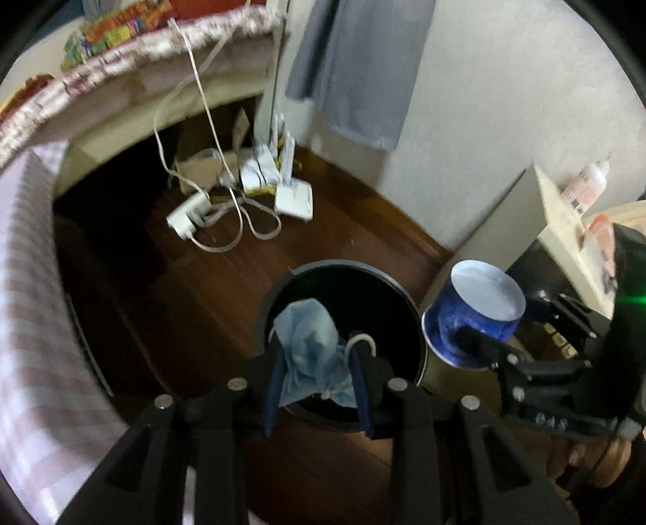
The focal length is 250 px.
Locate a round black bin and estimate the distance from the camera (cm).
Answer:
(339, 265), 36.6 cm

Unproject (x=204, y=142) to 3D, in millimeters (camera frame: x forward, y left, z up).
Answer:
(740, 406, 482)

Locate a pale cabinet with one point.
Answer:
(561, 226)

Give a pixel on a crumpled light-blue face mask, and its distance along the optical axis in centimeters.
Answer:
(309, 339), 10.7 centimeters

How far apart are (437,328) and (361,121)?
415 mm

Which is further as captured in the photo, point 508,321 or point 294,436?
point 294,436

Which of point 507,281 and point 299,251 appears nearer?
point 507,281

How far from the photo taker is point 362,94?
363mm

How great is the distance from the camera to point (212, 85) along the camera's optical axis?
0.483 metres

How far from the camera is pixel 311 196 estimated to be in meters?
0.746

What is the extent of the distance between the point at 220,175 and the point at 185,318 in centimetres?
44.3

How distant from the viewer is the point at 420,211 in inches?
26.32

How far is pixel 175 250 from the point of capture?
59.9cm

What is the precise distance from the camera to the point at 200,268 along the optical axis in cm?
58.9

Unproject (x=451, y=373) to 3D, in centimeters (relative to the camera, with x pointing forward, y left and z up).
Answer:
(40.0, -26.4, -19.2)

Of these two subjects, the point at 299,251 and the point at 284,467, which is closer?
the point at 284,467

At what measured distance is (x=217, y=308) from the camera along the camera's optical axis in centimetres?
54.9

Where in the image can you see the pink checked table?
(28, 323)

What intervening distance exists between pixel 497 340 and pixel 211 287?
1.916 feet

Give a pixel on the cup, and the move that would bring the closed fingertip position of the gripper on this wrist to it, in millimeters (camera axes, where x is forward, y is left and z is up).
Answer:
(477, 319), offset (4, -105, 5)

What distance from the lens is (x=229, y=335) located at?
523 mm

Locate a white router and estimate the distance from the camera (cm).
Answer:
(295, 198), 70.5 cm

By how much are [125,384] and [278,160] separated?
0.798m
